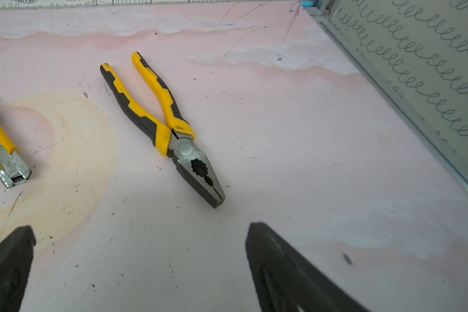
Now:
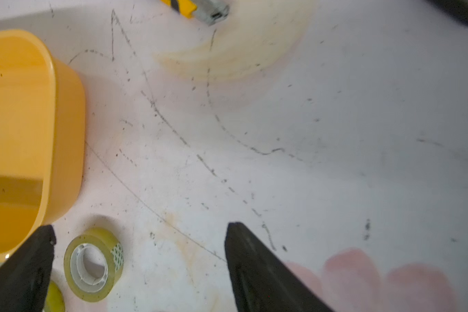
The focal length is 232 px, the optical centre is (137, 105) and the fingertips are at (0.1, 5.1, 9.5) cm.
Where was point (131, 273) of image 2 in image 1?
out of view
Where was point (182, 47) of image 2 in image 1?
out of view
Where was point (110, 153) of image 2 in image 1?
out of view
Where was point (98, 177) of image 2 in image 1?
out of view
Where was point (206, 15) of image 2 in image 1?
[7, 176]
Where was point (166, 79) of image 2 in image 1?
out of view
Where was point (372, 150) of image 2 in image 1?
out of view
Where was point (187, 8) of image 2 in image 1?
out of view
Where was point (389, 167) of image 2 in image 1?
out of view
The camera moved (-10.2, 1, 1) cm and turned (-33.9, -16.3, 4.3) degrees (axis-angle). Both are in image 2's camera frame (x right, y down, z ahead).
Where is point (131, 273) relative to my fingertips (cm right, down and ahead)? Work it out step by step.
Match in image 1: out of view, so can't triangulate
Estimated depth ≈ 19.8 cm
Right of the camera ≈ -0.5 cm
Down from the camera ≈ 13.3 cm
From the fingertips = (right, down, depth) − fingertips = (-0.5, 13.3, 19.8) − (0.1, 5.1, 9.5) = (-0.6, 8.2, 10.3) cm
Would closing now pinch that exact spot? no
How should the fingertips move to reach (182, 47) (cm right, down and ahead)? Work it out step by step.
Match in image 1: out of view, so can't triangulate
Estimated depth ≈ 20.7 cm
Right of the camera ≈ 4.1 cm
Down from the camera ≈ -4.9 cm
From the fingertips = (right, down, depth) − fingertips = (4.1, -4.9, 20.7) − (0.1, 5.1, 9.5) = (4.0, -10.0, 11.2) cm
Would closing now pinch that exact spot? no
